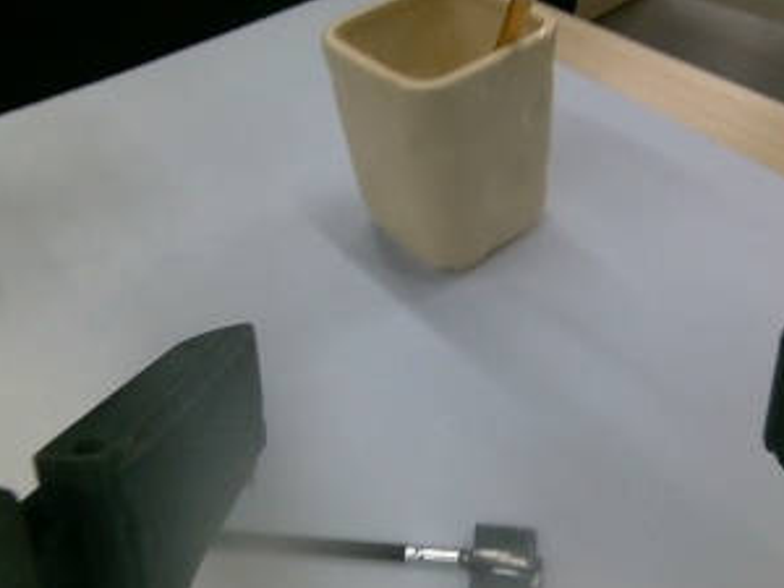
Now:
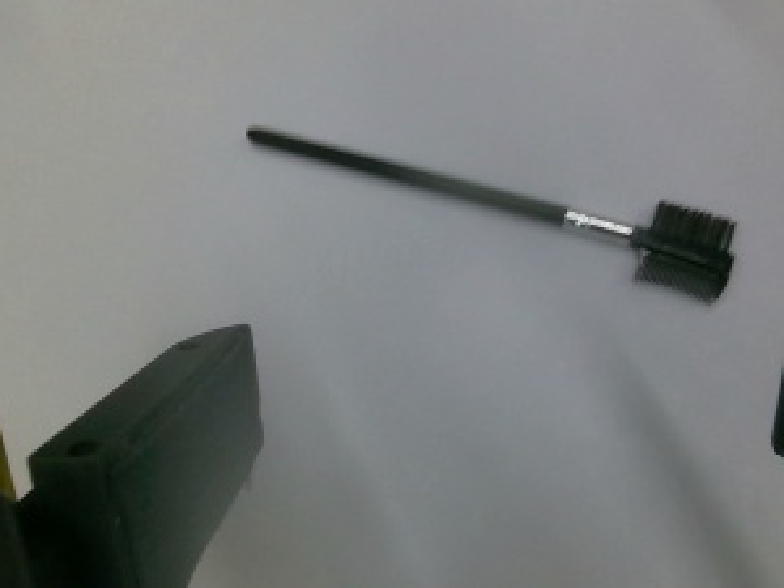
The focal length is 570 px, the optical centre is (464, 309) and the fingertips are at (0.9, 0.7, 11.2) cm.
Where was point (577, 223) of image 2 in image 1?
[415, 558]
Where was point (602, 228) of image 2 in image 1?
[436, 559]
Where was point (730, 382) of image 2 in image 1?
out of view
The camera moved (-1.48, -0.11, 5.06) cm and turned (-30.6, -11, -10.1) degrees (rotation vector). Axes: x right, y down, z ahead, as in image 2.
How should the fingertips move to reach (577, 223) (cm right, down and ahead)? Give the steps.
Match in image 1: (415, 558)
Lens distortion: small
Corrected for the turn = (415, 558) rotated by (30.6, 11, 10.1) degrees = (513, 238)
Shift in x = 513 − 577 = -64 px
Pixels from centre = 513 − 464 = 49 px
Depth = (focal length × move right − pixels from centre × move ahead) / shift = (570 × (-1.48) − 49 × 5.06) / (-64) = (-843.6 − 247.94) / (-64) = -1091.54 / (-64) = 17.1 cm
Right of the camera = (x − centre x) × depth / focal length = (577 − 464) × 17.1 / 570 = 3.4 cm
Down from the camera = (y − centre y) × depth / focal length = (223 − 309) × 17.1 / 570 = -2.6 cm
From the fingertips = (right, down, depth) − fingertips = (3.4, -2.6, 17.1) − (0.9, 0.7, 11.2) = (2.5, -3.3, 5.9) cm
Is that point where the fingertips would close? no
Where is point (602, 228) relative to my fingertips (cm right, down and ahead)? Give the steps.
Match in image 1: (436, 559)
Lens distortion: small
Corrected for the turn = (436, 559) rotated by (30.6, 11, 10.1) degrees = (532, 242)
Shift in x = 532 − 602 = -70 px
Pixels from centre = 532 − 464 = 68 px
Depth = (focal length × move right − pixels from centre × move ahead) / shift = (570 × (-1.48) − 68 × 5.06) / (-70) = (-843.6 − 344.08) / (-70) = -1187.68 / (-70) = 17.0 cm
Right of the camera = (x − centre x) × depth / focal length = (602 − 464) × 17.0 / 570 = 4.1 cm
Down from the camera = (y − centre y) × depth / focal length = (228 − 309) × 17.0 / 570 = -2.4 cm
From the fingertips = (right, down, depth) − fingertips = (4.1, -2.4, 17.0) − (0.9, 0.7, 11.2) = (3.2, -3.1, 5.8) cm
Is that point where the fingertips would close? no
